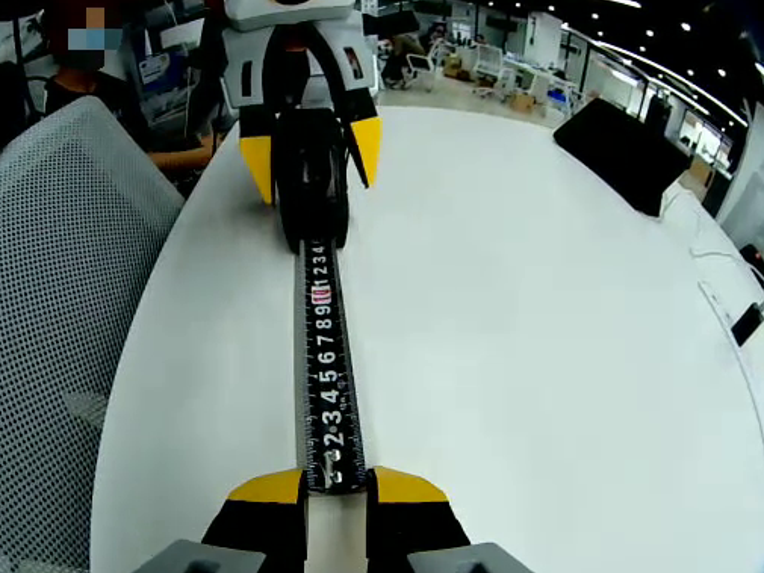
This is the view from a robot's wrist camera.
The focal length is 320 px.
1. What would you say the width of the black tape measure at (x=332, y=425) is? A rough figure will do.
0.02 m, roughly.
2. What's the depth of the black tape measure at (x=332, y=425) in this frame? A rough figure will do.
The camera is 0.13 m from the black tape measure at (x=332, y=425).
